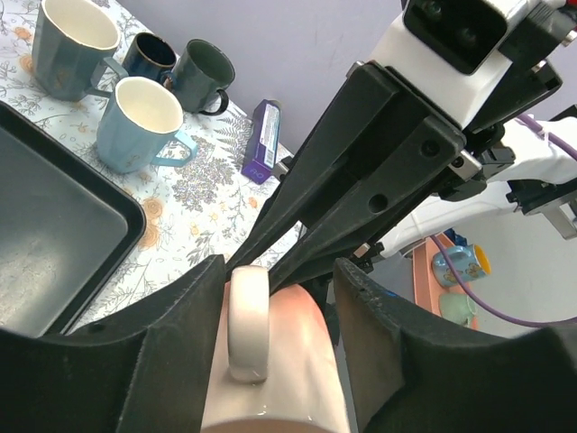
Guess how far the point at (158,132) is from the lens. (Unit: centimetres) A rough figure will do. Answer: 41 cm.
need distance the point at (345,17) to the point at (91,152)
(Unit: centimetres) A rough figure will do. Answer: 47 cm.
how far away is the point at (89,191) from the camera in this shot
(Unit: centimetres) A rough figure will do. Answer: 44 cm.
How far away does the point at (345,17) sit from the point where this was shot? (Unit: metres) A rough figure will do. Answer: 0.61 m.
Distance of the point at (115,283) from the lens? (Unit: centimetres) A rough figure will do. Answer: 41 cm.
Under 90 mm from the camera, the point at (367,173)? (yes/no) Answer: No.
